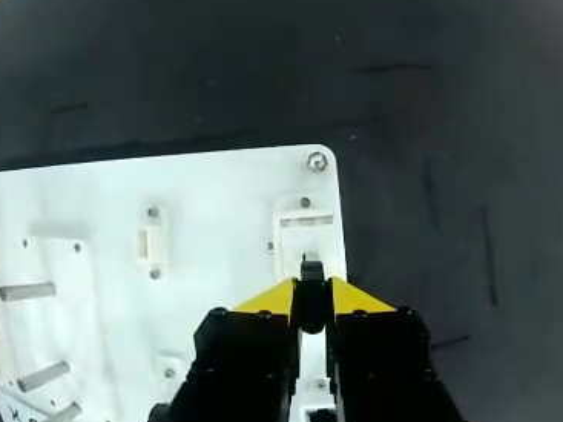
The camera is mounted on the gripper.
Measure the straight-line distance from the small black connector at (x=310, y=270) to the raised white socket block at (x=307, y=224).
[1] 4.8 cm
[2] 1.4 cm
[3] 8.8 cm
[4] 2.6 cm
[4] 2.6 cm
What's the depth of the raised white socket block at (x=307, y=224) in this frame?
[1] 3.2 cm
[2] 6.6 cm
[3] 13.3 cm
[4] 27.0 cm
[3] 13.3 cm
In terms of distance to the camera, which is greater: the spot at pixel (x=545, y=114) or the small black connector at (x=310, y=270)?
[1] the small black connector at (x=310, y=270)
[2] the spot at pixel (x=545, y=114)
[2] the spot at pixel (x=545, y=114)
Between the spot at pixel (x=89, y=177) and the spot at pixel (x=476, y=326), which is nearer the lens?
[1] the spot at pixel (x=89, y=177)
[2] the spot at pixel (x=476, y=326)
[2] the spot at pixel (x=476, y=326)
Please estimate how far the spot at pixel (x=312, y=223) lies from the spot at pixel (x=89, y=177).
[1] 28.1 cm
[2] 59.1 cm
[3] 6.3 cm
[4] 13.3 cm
[4] 13.3 cm
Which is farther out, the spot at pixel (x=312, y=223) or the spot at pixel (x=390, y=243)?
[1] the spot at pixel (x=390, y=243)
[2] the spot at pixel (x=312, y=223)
[1] the spot at pixel (x=390, y=243)
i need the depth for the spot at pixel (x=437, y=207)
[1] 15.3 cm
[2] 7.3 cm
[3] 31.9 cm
[1] 15.3 cm
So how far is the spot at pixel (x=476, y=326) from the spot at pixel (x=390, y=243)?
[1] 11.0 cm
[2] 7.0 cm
[2] 7.0 cm
